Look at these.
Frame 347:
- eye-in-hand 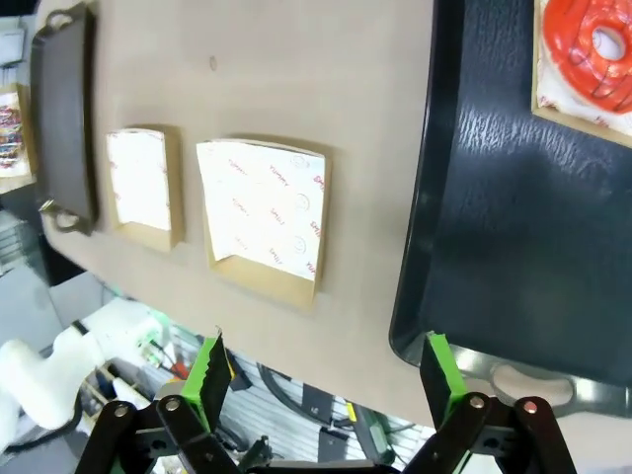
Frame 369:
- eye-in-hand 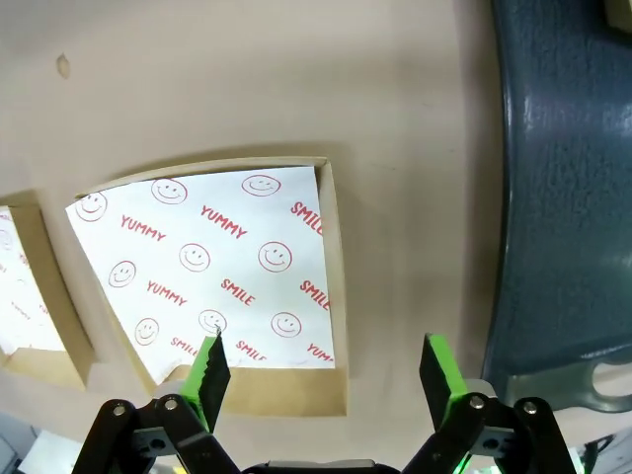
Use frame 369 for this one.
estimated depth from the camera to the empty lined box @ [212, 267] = 19.3 centimetres
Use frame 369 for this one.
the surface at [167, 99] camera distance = 16.1 centimetres
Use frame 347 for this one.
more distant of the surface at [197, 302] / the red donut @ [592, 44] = the surface at [197, 302]
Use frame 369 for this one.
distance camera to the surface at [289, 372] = 21.6 centimetres
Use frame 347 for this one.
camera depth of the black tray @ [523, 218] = 23.9 centimetres
